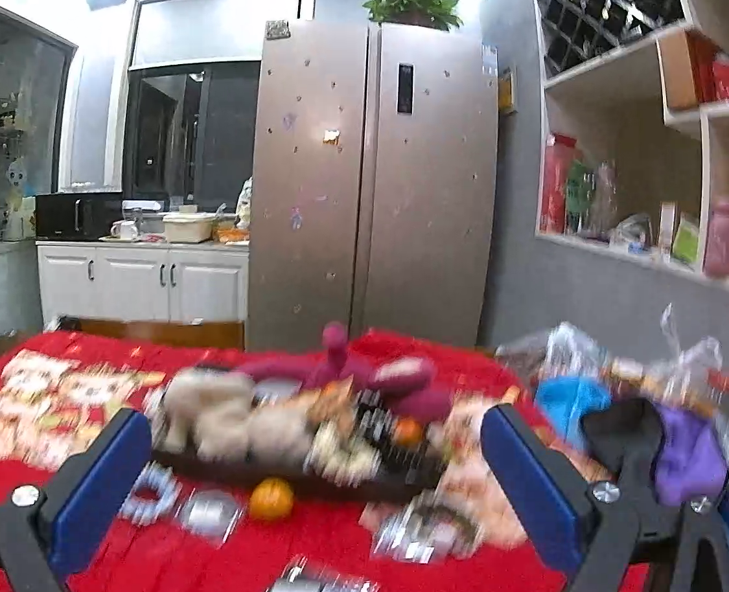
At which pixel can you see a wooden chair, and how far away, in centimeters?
[160,330], 78.5 centimeters

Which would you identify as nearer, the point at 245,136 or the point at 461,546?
the point at 461,546

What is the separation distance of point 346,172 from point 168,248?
3.263 feet

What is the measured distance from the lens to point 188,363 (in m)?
0.607

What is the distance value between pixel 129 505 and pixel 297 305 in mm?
1181

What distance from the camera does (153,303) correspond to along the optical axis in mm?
1797

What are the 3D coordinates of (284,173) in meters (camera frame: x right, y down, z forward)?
(-0.277, -0.431, 1.336)

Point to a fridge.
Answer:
(374, 183)

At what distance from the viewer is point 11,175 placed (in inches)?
56.66

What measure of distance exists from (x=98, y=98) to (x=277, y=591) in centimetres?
268.1

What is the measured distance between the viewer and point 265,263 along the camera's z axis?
4.625 feet

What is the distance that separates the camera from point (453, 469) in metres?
0.418

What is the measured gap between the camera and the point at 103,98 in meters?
1.851

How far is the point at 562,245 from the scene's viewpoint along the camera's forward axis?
3.482ft

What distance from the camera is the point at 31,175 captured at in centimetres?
164.9

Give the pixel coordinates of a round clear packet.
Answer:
(208, 513)

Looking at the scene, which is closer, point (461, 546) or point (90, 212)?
point (461, 546)

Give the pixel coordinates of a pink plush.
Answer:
[348, 371]

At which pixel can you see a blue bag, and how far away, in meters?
(568, 397), 0.501 meters

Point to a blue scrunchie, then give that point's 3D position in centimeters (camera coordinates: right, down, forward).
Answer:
(147, 497), at (-20.1, 19.5, 30.2)

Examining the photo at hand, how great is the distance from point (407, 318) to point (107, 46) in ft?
8.010

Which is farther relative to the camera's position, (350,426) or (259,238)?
(259,238)

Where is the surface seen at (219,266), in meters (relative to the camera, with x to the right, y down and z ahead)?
(-0.685, -0.140, 1.797)
